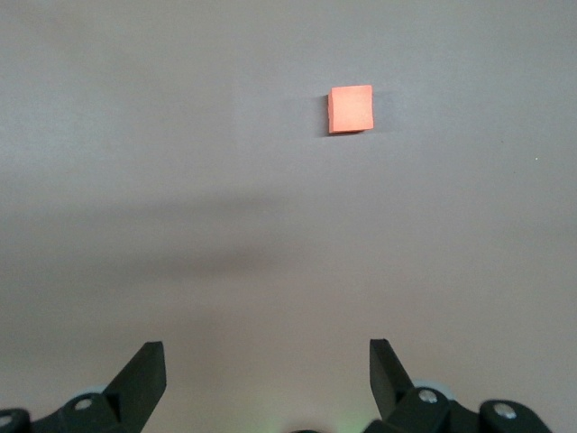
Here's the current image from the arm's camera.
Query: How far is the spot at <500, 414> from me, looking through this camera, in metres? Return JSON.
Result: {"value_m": 0.094}
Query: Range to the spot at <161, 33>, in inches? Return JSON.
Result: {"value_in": 21.8}
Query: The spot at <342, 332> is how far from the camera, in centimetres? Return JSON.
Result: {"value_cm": 64.1}
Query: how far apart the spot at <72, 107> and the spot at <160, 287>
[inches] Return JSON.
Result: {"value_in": 13.4}
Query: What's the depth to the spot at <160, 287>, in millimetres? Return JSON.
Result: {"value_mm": 633}
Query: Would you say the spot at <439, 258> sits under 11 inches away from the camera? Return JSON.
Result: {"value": false}
